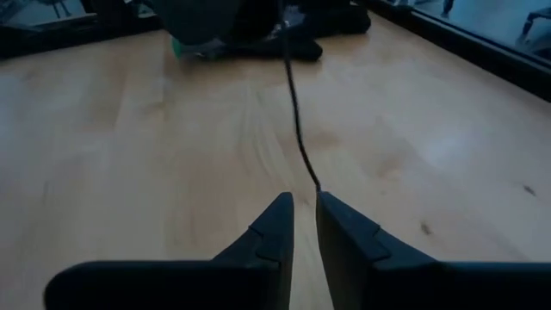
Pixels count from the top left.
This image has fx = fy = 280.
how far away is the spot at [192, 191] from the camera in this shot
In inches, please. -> 7.3in
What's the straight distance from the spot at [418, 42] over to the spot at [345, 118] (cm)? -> 17.6cm
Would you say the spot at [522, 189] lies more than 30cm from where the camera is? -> no
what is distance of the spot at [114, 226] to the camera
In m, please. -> 0.170m
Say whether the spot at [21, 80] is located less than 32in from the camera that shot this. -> yes
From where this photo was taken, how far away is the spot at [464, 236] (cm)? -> 14.2cm
